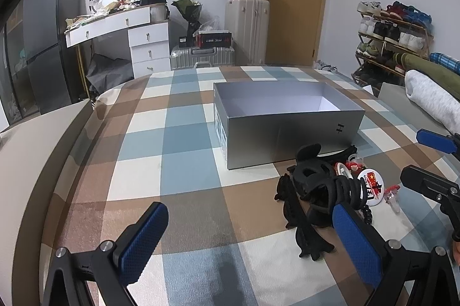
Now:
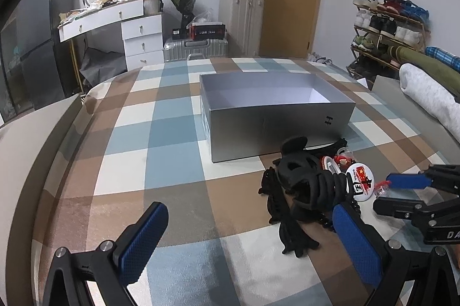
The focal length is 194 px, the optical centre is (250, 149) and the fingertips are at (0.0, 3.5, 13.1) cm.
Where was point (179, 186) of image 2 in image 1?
[195, 193]
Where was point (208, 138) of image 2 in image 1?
[224, 145]
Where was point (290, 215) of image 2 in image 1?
[306, 220]
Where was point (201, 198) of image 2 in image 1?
[218, 204]
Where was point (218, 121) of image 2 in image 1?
[235, 129]
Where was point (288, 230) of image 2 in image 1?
[304, 234]
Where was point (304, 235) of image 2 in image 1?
[319, 238]
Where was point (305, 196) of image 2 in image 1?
[321, 201]
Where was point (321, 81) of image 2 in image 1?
[330, 89]
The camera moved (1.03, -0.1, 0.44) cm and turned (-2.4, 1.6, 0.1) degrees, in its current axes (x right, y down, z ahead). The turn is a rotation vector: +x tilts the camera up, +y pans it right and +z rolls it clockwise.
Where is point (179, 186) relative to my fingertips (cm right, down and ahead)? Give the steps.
Same point in image 1: (195, 193)
Lens distortion: too large to triangulate
Depth by eye ≈ 17.6 cm
Right of the camera ≈ -6.8 cm
Down from the camera ≈ 3.6 cm
From the fingertips = (right, down, depth) - fingertips = (-6.8, 3.6, 17.6) - (0.0, 3.5, 13.1) = (-6.8, 0.1, 4.5) cm
Would closing now pinch that exact spot? no
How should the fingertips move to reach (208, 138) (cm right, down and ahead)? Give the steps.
Same point in image 1: (224, 145)
Lens distortion: too large to triangulate
Depth by eye ≈ 19.4 cm
Right of the camera = (x - centre x) × depth / focal length = (208 - 250) × 19.4 / 194 = -4.2 cm
Down from the camera = (y - centre y) × depth / focal length = (138 - 149) × 19.4 / 194 = -1.1 cm
From the fingertips = (right, down, depth) - fingertips = (-4.2, -1.1, 19.4) - (0.0, 3.5, 13.1) = (-4.2, -4.6, 6.3) cm
Would closing now pinch that exact spot? no
